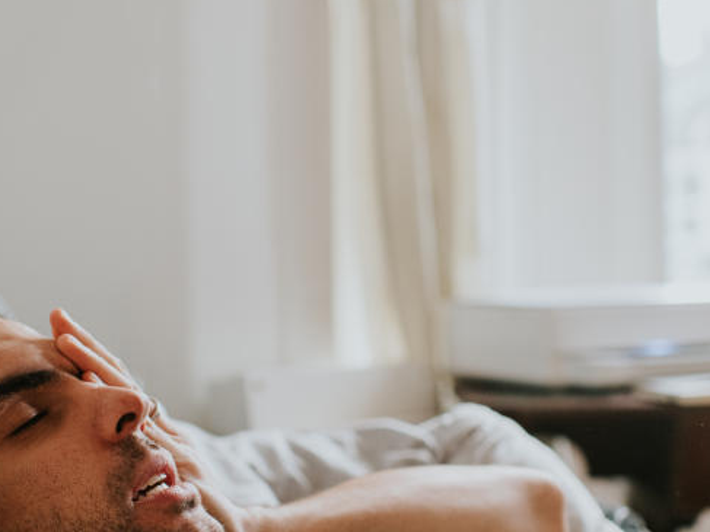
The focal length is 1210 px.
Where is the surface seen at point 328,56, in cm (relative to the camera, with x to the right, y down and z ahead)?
(-5, -39, 222)

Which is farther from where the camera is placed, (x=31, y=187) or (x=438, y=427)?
(x=31, y=187)

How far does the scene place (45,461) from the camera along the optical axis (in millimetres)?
876

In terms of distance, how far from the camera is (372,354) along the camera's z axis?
2.22 meters

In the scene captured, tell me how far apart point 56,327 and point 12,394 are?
0.10 metres

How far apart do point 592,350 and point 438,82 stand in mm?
623

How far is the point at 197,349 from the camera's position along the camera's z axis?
2.17 m

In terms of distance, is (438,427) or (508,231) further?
(508,231)

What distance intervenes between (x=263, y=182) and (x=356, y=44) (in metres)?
0.31

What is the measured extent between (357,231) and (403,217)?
0.09 metres

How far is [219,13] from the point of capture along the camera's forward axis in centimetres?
220

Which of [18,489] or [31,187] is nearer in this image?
[18,489]

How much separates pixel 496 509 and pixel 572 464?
49.3 inches

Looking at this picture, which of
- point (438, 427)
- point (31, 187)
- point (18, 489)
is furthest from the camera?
point (31, 187)

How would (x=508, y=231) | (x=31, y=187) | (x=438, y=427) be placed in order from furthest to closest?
(x=508, y=231) → (x=31, y=187) → (x=438, y=427)

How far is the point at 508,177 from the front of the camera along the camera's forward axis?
8.10ft

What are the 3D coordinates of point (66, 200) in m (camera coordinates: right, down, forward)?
(-0.50, -0.11, 2.09)

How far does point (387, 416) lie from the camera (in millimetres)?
2102

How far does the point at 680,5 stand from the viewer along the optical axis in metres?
2.53

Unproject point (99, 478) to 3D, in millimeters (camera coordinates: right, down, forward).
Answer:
(-186, 155, 876)

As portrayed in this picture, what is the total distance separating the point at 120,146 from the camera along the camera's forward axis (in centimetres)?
212

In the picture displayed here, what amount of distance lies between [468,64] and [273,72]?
0.36 meters

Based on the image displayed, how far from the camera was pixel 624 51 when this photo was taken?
2495mm
